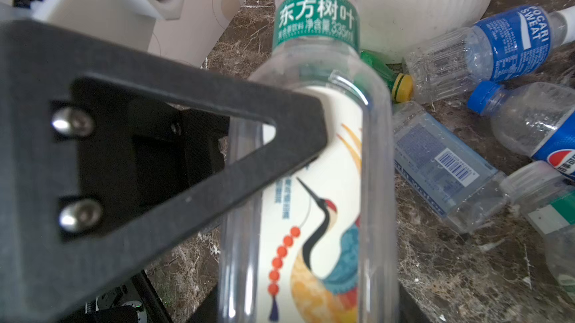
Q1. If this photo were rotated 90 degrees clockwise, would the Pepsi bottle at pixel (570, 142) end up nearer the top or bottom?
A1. bottom

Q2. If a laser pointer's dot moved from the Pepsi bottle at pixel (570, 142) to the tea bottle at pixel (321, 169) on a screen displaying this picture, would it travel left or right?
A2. left

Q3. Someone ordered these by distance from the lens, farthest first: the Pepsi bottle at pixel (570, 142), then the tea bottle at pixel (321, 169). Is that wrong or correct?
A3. correct

